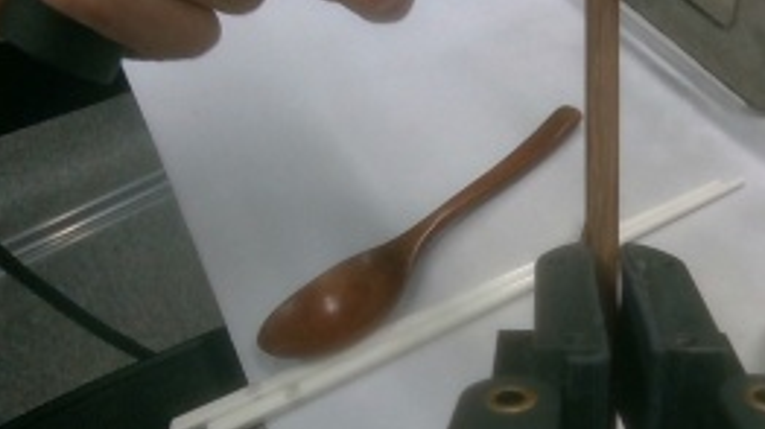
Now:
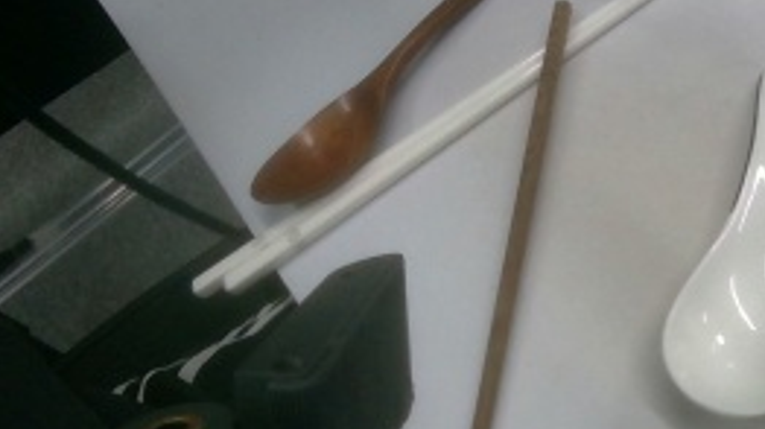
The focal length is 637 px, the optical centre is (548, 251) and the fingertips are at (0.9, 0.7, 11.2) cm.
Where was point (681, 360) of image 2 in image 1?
out of view
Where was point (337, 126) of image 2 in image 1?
[355, 282]
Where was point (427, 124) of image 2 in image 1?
[449, 296]
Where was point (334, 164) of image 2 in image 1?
[347, 322]
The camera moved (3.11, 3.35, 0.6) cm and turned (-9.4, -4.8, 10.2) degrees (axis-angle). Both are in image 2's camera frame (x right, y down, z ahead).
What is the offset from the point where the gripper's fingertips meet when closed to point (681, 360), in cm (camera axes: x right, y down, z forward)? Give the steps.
In image 1: out of view, so can't triangulate
Depth by eye ~ 18.2 cm
Right of the camera = (x - centre x) * depth / focal length = (681 - 548) * 18.2 / 637 = 3.8 cm
Down from the camera = (y - centre y) * depth / focal length = (360 - 251) * 18.2 / 637 = 3.1 cm
Offset = (right, down, depth) - fingertips = (3.8, 3.1, 18.2) - (0.9, 0.7, 11.2) = (2.9, 2.4, 7.0) cm
Between the fingers? no
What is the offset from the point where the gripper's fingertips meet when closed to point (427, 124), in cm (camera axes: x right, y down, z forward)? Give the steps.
In image 1: (449, 296)
Lens distortion: small
With the camera's turn undone = (449, 296) rotated by (9.4, 4.8, -10.2) degrees = (503, 204)
Parallax in y = 204 - 124 = 80 px
Pixels from centre = 204 - 251 = -47 px
Depth = (focal length * move down - pixels from centre * move ahead) / parallax = (637 * 3.35 - (-47) * 0.6) / 80 = (2133.95 - (-28.2)) / 80 = 2162.15 / 80 = 27.0 cm
Right of the camera = (x - centre x) * depth / focal length = (427 - 548) * 27.0 / 637 = -5.1 cm
Down from the camera = (y - centre y) * depth / focal length = (124 - 251) * 27.0 / 637 = -5.4 cm
Offset = (right, down, depth) - fingertips = (-5.1, -5.4, 27.0) - (0.9, 0.7, 11.2) = (-6.0, -6.1, 15.8) cm
Between the fingers? no
